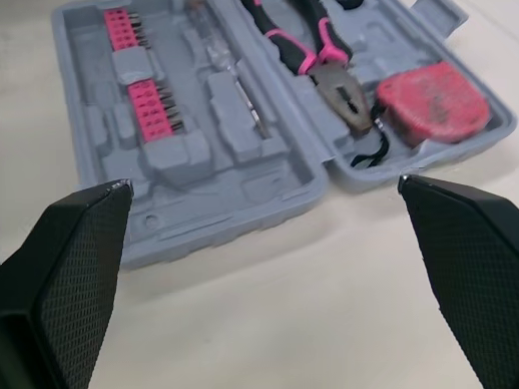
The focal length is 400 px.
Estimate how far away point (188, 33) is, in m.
0.281
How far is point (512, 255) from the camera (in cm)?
6.1
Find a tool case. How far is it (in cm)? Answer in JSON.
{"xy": [216, 181], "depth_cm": 21.2}
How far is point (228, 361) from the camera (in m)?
0.172
